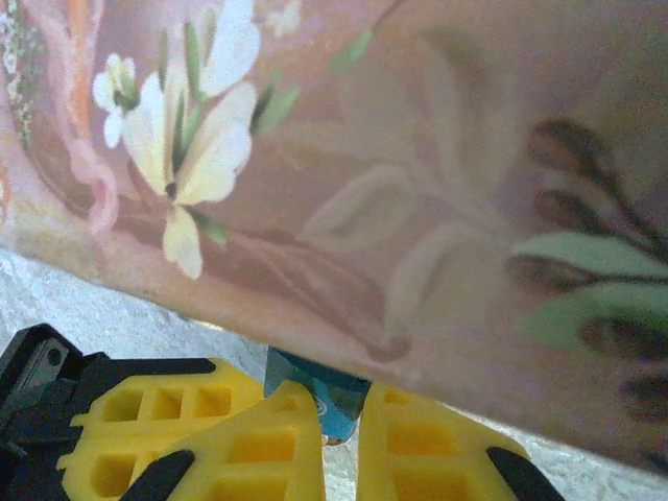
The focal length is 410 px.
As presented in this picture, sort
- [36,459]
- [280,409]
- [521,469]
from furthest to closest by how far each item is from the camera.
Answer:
[36,459]
[280,409]
[521,469]

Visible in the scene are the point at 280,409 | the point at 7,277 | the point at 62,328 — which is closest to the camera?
the point at 280,409

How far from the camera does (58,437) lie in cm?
10.7

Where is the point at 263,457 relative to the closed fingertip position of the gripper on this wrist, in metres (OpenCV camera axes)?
(-0.014, 0.002, -0.020)

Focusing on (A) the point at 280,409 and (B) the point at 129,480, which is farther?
(B) the point at 129,480

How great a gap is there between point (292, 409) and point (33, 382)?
0.363 ft

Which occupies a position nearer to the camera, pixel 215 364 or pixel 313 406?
pixel 313 406

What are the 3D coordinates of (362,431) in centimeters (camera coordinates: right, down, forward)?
(0.5, 3.1, 6.9)

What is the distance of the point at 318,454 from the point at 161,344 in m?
0.173

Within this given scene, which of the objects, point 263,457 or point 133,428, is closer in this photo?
point 263,457

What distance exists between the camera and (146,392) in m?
0.120

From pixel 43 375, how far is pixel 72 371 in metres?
0.012

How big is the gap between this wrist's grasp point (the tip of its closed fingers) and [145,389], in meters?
0.064

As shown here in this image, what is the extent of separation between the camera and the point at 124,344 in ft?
0.765

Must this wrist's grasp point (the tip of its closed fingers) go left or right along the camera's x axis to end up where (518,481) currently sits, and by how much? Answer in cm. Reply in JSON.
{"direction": "right", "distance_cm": 2.4}

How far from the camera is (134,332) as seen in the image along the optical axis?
0.225 m

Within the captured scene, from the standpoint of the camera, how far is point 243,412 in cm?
7.7

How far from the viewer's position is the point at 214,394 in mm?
125

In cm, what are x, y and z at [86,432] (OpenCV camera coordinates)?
(-6.8, 4.9, 10.9)

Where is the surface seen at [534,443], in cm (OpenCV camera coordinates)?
(5.4, 5.2, 10.9)

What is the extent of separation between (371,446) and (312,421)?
0.013m

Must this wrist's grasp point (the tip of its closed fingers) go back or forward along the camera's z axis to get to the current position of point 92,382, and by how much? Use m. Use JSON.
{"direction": "forward", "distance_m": 0.030}

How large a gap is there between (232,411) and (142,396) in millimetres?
27

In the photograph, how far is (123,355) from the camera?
23.5 centimetres

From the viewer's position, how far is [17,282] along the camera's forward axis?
325 millimetres

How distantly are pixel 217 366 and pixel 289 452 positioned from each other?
0.065 metres

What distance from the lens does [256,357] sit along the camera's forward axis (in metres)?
0.169
